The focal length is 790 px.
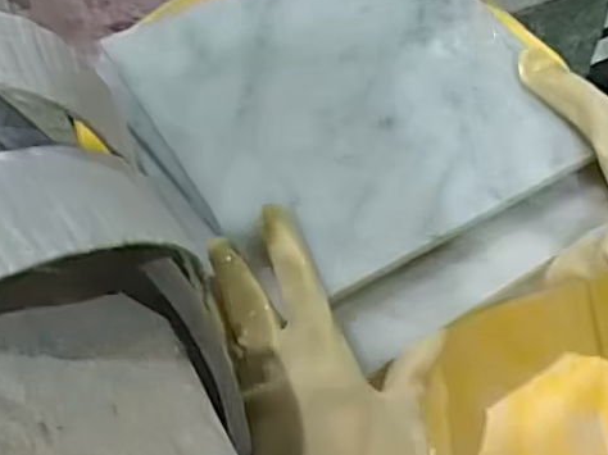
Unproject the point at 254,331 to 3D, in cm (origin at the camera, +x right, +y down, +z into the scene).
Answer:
(-2.1, 4.5, 34.6)

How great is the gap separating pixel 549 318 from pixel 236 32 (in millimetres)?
239

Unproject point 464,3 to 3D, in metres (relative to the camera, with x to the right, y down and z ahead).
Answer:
(0.093, -0.129, 0.461)

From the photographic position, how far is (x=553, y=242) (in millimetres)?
395

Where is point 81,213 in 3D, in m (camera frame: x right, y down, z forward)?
(-0.061, -0.004, 0.226)

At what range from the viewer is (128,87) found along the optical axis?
43.3 cm

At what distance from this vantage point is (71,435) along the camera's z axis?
0.667 ft

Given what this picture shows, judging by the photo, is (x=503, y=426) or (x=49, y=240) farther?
(x=503, y=426)

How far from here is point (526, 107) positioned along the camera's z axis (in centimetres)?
41.3

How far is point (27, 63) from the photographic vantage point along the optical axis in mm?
236

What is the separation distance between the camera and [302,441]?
0.31 metres

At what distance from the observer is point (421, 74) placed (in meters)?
0.43

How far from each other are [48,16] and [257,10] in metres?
0.20

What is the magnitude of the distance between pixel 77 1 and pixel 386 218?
33.6 cm

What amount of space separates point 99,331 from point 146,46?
9.78 inches

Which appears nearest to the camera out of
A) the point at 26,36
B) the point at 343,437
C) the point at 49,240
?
the point at 49,240

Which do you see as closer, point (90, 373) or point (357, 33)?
point (90, 373)

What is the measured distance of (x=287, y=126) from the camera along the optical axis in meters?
0.41

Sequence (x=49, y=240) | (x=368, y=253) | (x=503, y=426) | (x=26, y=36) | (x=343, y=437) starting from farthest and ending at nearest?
(x=503, y=426) → (x=368, y=253) → (x=343, y=437) → (x=26, y=36) → (x=49, y=240)

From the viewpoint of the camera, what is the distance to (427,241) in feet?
1.24

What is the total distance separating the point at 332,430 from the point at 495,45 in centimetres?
24.6

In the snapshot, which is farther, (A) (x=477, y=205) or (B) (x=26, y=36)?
(A) (x=477, y=205)

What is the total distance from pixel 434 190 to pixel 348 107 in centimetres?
6.7
